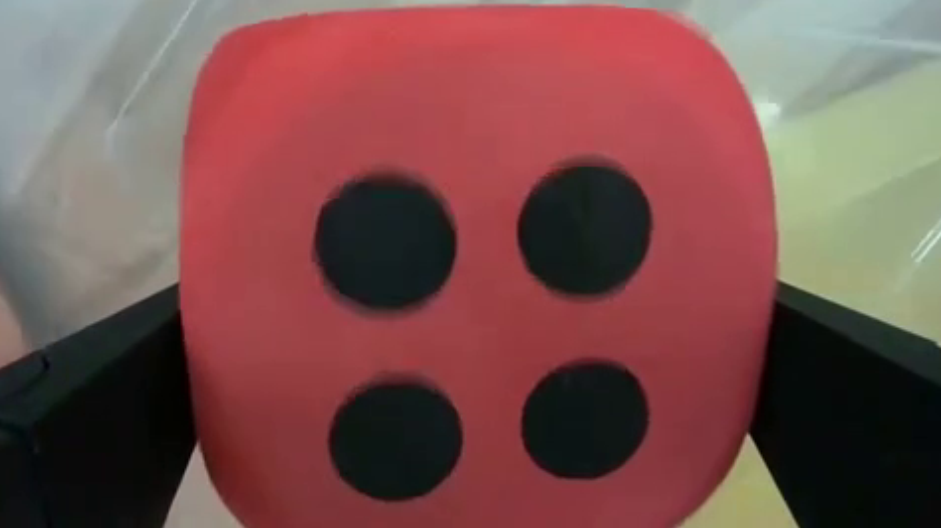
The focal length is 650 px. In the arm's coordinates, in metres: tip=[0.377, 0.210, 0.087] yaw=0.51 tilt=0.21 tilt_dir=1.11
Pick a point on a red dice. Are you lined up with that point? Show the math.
Red dice: pixel (479, 257)
Going straight down, the gripper lands at: (467, 293)
Gap right in the image: about -0.006 m
Gap up in the image: about 0.017 m
Image right, in the arm's axes = (cos(yaw), sin(yaw)) = (cos(0.51), sin(0.51)) = (0.873, 0.488)
Image up, in the arm's axes = (-sin(yaw), cos(yaw)) = (-0.488, 0.873)
Move = gap right * image right + gap up * image up = -0.006 * (0.873, 0.488) + 0.017 * (-0.488, 0.873) = (-0.014, 0.012) m
Goal = tip + move = (0.377, 0.210) + (-0.014, 0.012) = (0.363, 0.222) m
Length of the move = sqrt((-0.014)^2 + 0.012^2) = 0.018 m
Lined up (within 0.02 m)? 0.018 < 0.02, so yes
